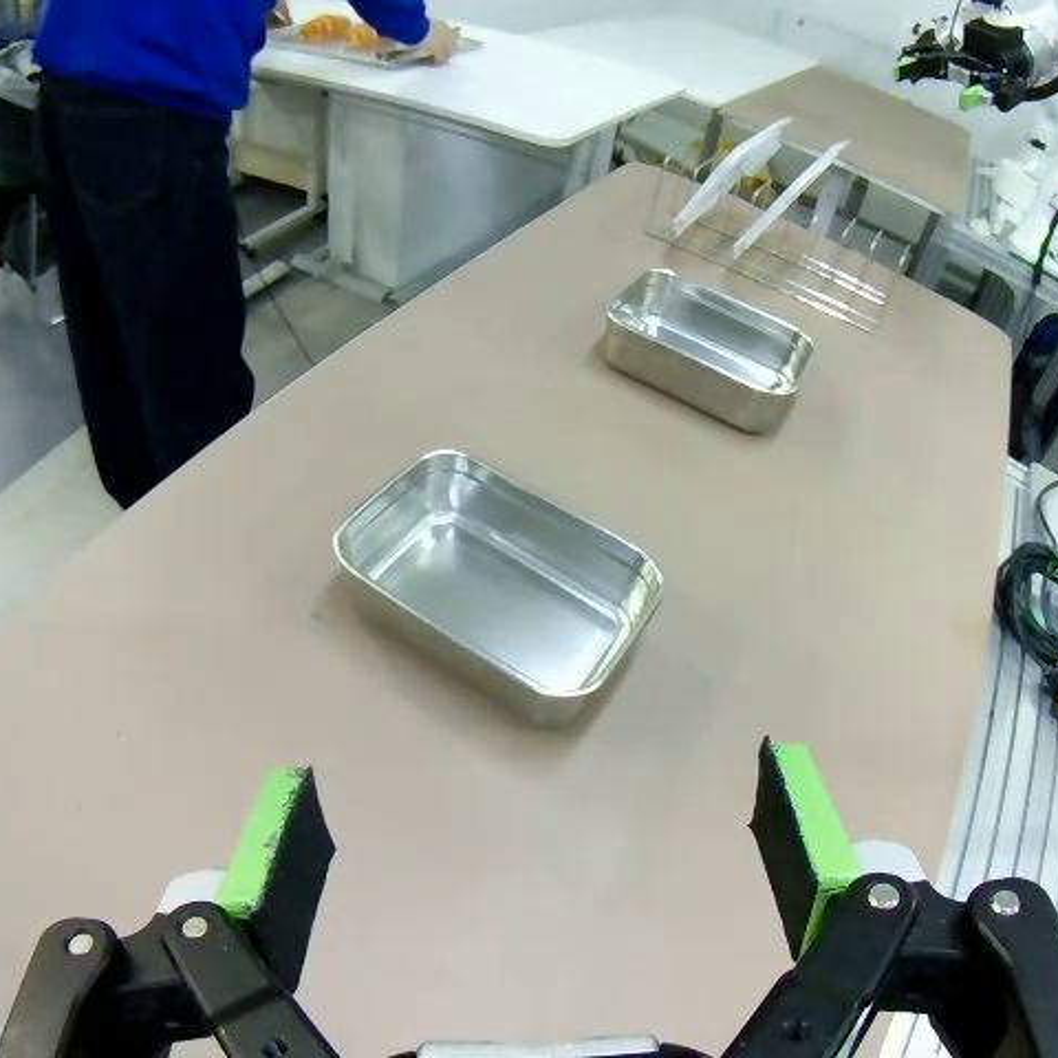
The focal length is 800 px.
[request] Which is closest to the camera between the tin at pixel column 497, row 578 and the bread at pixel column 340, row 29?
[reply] The tin
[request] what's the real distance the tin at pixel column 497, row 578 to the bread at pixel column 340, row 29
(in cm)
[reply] About 143.7 cm
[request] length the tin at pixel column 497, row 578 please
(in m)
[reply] About 0.190 m
